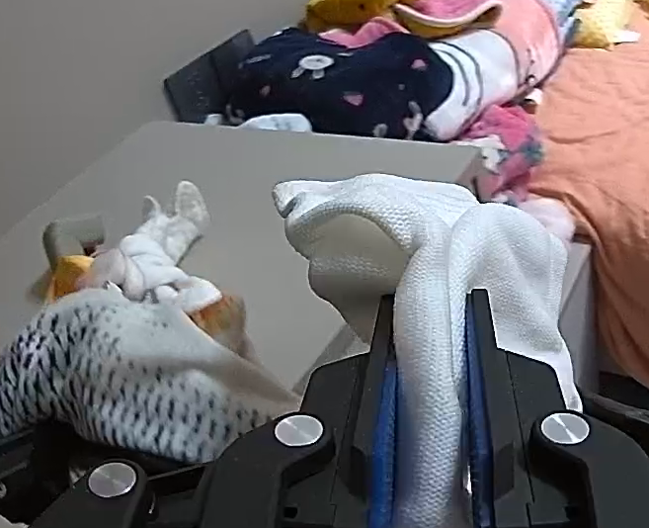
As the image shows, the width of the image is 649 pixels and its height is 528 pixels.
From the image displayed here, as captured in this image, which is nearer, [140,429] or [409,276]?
[409,276]

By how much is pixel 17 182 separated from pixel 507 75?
0.745 meters

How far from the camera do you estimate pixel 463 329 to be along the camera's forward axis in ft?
0.361

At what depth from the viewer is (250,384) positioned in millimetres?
167

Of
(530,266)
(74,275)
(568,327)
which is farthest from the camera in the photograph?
(568,327)

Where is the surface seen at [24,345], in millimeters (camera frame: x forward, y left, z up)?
(182, 99, -30)

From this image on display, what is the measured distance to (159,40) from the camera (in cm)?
77.1

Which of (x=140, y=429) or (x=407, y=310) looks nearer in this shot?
(x=407, y=310)

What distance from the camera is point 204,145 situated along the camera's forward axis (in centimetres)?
66.6

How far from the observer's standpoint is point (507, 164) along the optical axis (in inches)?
31.68

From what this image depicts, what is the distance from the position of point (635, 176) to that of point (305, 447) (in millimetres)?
878

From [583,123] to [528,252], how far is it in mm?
945

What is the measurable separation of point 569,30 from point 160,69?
0.871m

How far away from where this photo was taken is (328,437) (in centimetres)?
8.5

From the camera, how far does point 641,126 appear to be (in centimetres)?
89.1

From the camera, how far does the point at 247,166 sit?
1.945ft

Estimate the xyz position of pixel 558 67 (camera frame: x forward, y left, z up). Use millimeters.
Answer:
(1133, -478, 399)
